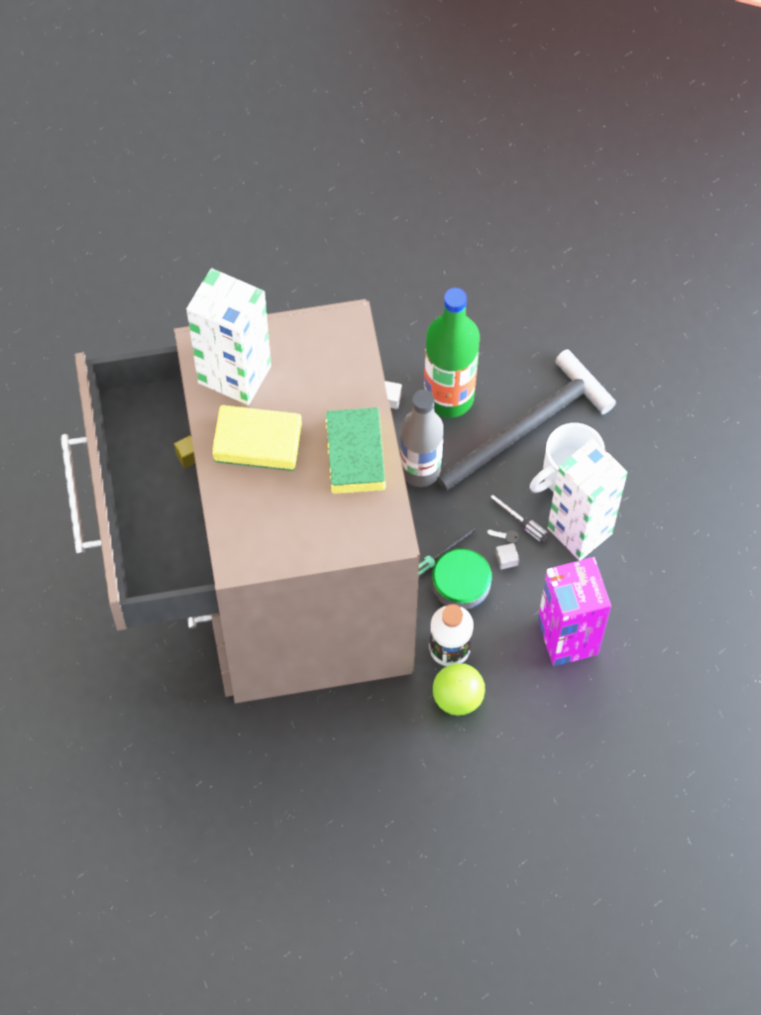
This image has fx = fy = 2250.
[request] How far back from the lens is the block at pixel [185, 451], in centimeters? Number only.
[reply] 296
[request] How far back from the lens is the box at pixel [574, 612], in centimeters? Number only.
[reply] 306
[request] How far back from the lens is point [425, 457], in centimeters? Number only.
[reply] 325
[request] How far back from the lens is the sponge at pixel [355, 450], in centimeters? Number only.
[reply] 285
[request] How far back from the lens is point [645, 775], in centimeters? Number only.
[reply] 316
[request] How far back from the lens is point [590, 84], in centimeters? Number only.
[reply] 363
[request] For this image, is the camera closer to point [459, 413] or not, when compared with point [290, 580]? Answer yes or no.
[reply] No
